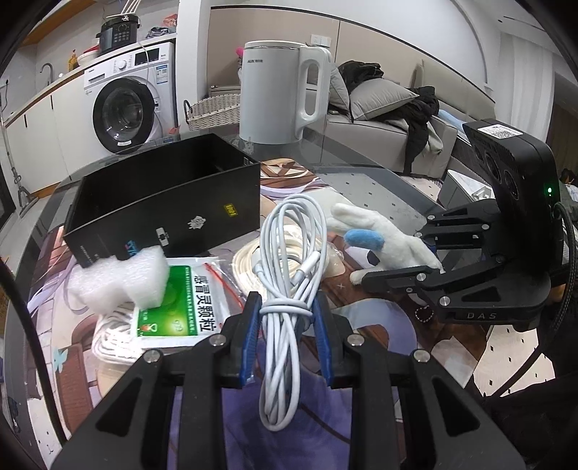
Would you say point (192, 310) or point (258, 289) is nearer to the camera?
point (192, 310)

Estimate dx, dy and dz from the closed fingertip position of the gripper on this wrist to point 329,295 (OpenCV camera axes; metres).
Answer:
(0.034, 0.010, 0.045)

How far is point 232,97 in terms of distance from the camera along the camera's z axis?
1.102 m

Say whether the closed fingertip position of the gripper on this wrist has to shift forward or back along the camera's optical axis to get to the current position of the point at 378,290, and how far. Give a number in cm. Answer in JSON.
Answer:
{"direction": "forward", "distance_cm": 3.1}

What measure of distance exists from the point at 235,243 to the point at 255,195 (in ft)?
0.166

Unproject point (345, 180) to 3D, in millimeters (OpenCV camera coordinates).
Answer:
(92, -96, 337)

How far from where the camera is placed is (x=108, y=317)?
0.114m

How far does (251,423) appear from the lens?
0.099m

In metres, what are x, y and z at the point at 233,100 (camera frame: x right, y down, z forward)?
(-0.329, -0.837, 1.112)

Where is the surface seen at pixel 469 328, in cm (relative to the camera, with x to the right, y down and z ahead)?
(17.8, 8.6, 15.0)

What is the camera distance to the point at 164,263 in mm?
133

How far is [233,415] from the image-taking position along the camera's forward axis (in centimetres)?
10.2

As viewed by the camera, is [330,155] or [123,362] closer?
[123,362]

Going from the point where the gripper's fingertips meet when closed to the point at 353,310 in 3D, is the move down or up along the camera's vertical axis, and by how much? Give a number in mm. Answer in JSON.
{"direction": "down", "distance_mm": 21}

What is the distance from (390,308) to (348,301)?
0.127 feet

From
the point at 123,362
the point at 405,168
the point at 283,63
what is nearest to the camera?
the point at 123,362

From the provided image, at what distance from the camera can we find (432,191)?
4.454 ft

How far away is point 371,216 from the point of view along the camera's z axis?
160 millimetres

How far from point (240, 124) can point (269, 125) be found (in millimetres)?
78

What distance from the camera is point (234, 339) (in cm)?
8.2

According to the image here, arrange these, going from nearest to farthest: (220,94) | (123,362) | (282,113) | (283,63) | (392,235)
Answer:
(123,362) → (392,235) → (283,63) → (282,113) → (220,94)

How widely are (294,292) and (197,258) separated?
102 mm

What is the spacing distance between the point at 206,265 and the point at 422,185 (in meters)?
1.675

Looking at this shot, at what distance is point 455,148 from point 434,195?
0.576 meters

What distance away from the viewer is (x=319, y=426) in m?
0.100

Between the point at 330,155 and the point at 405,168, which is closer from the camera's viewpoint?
the point at 330,155

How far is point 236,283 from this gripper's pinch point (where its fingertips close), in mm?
52
